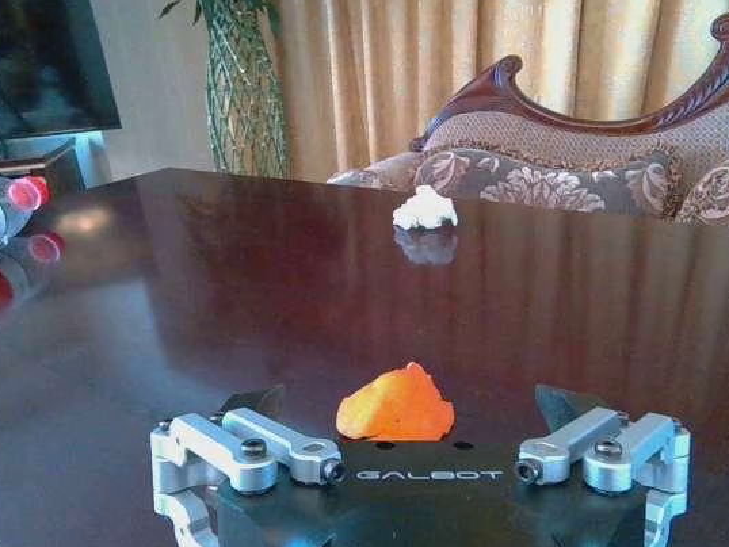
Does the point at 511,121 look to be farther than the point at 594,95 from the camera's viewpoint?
No

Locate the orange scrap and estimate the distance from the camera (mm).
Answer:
[394,406], 215 mm

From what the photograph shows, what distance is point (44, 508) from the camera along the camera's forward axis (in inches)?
8.40

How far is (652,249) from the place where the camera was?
0.38 m

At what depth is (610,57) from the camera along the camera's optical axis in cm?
189.1

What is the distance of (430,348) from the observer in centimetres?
28.8

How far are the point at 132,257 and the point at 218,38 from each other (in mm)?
1739

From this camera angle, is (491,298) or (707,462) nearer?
(707,462)

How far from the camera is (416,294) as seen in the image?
1.136ft

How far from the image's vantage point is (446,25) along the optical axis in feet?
7.16

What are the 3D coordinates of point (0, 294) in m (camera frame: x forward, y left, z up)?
(0.411, 0.277, -0.016)

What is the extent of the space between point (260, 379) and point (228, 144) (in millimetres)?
2047

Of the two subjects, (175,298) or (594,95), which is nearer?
(175,298)

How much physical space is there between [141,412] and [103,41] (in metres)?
2.63

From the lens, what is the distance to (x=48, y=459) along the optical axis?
0.24m

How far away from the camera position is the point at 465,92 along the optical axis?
1.69 meters

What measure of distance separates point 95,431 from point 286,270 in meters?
0.18

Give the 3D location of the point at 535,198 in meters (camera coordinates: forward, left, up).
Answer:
(1.376, -0.451, 0.198)
